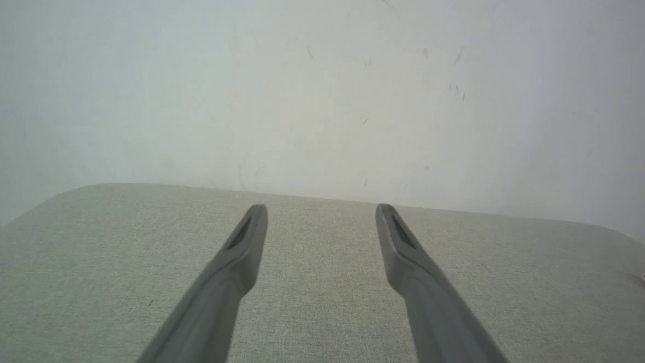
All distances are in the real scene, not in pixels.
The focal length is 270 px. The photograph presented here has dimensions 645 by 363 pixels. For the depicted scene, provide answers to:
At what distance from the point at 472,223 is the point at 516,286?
0.13 metres

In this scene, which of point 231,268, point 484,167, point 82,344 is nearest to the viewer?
point 231,268

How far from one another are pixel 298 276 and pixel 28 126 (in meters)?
0.62

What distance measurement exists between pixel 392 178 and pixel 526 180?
31.8 cm

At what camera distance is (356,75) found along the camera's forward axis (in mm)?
474

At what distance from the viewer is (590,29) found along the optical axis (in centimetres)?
44.5

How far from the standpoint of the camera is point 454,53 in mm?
461

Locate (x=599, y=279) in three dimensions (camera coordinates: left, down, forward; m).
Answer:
(-0.342, 0.122, 0.311)

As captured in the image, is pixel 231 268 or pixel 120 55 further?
pixel 120 55

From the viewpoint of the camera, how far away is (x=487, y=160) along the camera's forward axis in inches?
22.40

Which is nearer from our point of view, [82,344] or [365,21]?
[82,344]

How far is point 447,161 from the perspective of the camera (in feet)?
1.86

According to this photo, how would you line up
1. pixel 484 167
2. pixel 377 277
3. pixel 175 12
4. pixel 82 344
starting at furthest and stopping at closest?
1. pixel 484 167
2. pixel 175 12
3. pixel 377 277
4. pixel 82 344

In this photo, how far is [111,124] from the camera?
19.95 inches

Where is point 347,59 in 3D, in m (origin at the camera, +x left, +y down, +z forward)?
(-0.042, -0.212, 0.460)

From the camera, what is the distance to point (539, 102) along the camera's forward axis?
0.51 meters

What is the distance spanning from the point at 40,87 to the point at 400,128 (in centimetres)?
66.6

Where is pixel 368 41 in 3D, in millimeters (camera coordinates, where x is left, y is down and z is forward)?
(-78, -238, 447)

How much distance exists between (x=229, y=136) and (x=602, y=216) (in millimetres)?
946

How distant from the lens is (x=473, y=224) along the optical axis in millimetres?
407

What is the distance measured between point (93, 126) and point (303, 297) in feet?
1.75

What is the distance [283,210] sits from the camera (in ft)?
1.30

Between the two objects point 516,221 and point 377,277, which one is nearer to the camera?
point 377,277
